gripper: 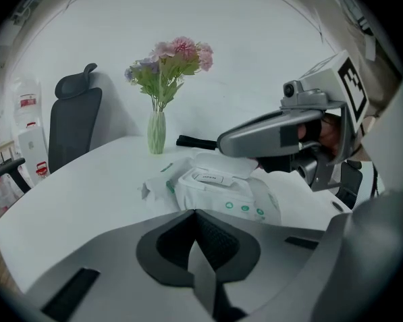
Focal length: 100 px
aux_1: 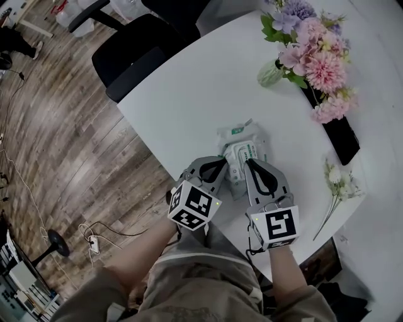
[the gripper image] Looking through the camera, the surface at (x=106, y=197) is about 12.2 cm away.
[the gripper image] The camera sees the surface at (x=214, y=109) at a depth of 47.4 cm.
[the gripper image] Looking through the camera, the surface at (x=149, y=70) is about 19.0 cm away.
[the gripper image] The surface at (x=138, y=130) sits 47.0 cm from the camera.
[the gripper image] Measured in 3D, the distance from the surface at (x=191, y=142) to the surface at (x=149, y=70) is 30.1 cm.
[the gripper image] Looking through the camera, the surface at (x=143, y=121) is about 45.6 cm away.
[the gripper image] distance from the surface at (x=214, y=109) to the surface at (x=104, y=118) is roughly 60.8 cm
